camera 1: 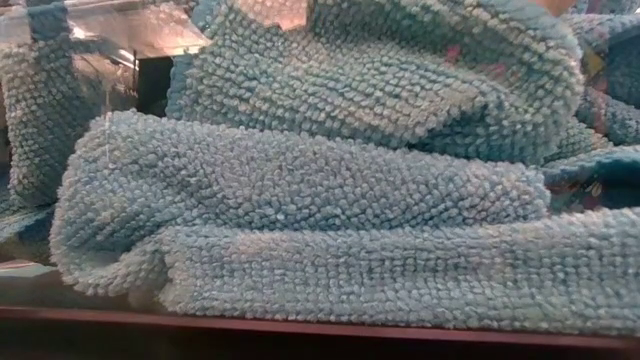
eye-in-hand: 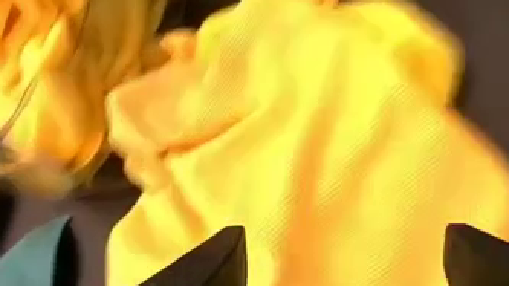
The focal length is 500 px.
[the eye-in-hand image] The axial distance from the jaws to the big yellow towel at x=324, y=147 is 12.4 cm.
